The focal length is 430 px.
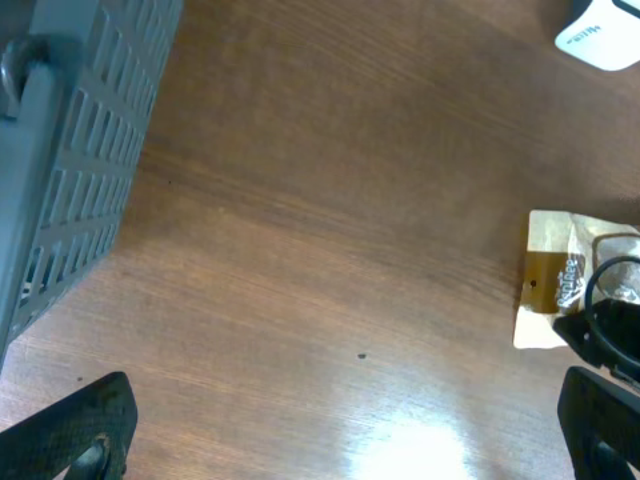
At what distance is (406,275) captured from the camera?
44.9cm

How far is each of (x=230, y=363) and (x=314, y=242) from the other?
145 mm

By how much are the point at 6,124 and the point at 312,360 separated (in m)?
0.348

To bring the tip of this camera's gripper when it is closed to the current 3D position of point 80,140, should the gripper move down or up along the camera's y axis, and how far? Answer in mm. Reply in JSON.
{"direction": "up", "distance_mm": 79}

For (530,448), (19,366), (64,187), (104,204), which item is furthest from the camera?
(530,448)

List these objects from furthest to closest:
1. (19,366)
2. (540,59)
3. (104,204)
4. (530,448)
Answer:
(530,448) > (540,59) > (19,366) > (104,204)

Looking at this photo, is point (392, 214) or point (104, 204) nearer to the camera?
point (104, 204)

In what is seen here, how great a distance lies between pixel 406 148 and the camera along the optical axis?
0.438 meters

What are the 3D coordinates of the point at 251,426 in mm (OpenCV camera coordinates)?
(-69, 188, 442)

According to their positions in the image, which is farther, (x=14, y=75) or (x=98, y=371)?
(x=98, y=371)

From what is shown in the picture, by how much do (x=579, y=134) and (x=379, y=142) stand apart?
23.2 centimetres

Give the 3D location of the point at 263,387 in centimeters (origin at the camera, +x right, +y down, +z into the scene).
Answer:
(-5.6, 14.8, 44.0)

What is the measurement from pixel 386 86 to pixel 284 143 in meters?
0.117

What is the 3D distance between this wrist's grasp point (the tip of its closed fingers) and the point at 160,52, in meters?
0.330

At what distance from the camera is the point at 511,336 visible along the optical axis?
1.546 ft

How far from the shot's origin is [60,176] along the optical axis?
19.4 cm

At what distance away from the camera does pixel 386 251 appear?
1.457ft

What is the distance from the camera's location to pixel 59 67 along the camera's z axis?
0.162m

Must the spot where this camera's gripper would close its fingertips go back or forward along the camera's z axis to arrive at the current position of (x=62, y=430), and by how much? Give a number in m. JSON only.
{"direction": "back", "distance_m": 0.020}

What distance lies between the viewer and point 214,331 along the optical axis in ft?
1.407

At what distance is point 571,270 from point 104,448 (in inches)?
19.15

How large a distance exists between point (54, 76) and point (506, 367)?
0.482m

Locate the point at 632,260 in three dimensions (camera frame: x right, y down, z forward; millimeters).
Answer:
(338, 22, 441)

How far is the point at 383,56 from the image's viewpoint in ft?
1.402

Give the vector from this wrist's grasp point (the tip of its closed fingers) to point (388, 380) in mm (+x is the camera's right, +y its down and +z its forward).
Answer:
(67, 116, 362)

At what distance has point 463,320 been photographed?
0.462m

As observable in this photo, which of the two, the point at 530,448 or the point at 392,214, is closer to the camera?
the point at 392,214
